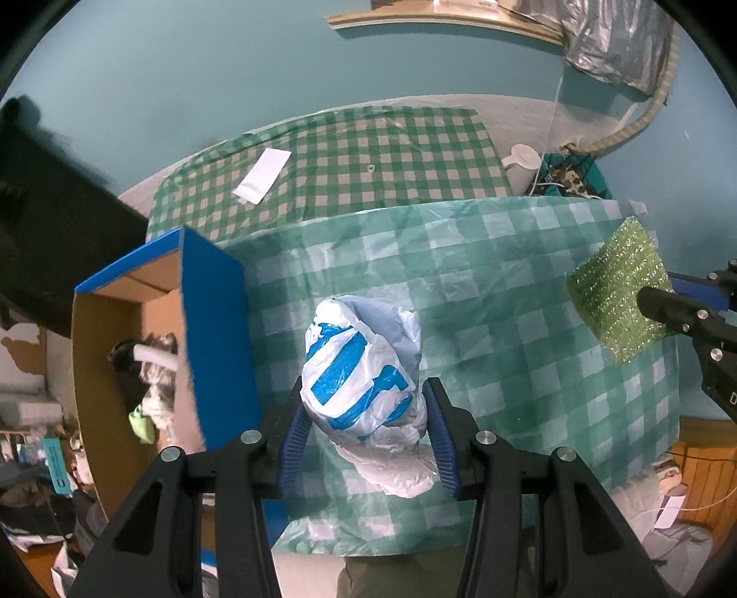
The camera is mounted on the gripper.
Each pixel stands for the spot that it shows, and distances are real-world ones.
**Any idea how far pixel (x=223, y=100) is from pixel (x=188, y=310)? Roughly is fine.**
759mm

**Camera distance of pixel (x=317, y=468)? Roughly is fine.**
254mm

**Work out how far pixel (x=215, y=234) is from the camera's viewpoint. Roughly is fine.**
725mm

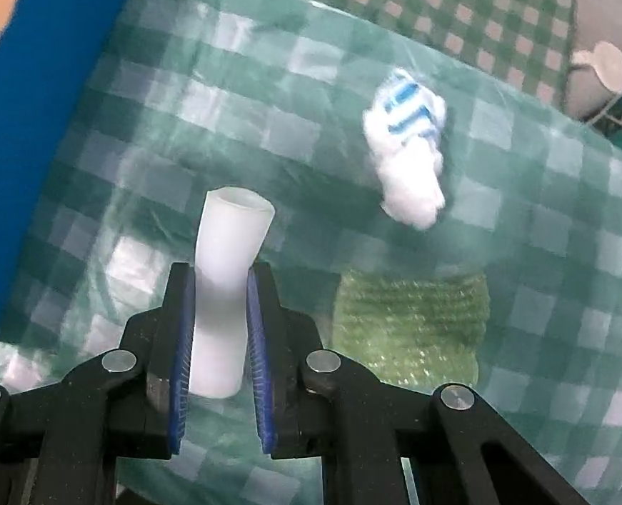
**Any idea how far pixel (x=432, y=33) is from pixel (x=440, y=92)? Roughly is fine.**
425mm

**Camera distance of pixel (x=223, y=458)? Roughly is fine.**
286mm

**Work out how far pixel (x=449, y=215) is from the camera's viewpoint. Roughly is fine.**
294mm

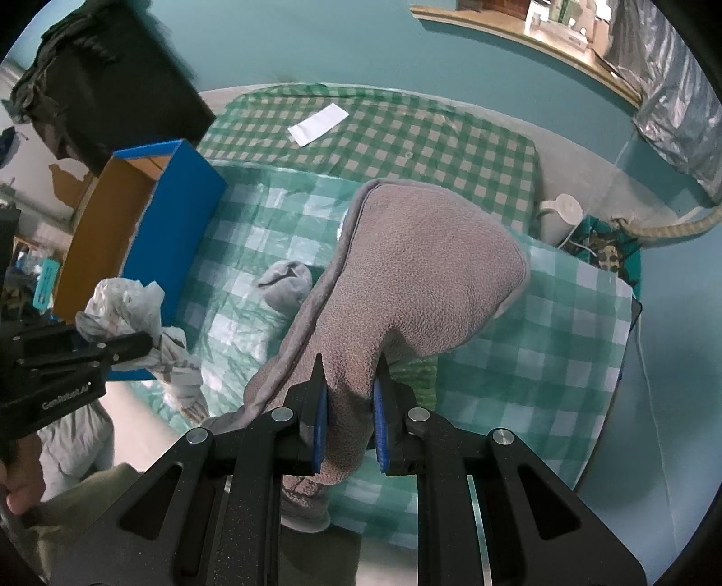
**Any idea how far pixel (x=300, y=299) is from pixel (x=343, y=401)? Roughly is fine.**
173mm

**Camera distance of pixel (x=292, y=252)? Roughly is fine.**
319mm

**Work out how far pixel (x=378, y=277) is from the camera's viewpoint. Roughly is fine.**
119mm

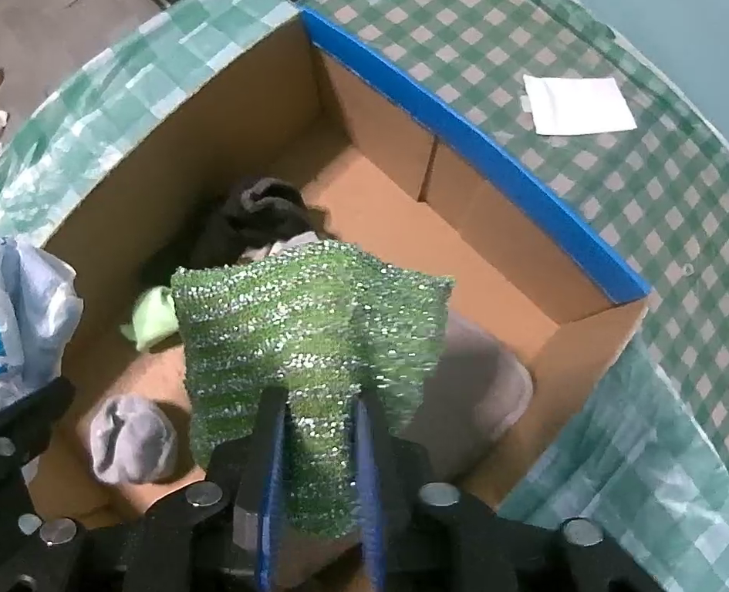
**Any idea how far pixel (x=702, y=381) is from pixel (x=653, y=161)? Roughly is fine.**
363mm

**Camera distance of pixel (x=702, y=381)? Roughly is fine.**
611mm

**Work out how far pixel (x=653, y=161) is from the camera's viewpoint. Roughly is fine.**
665mm

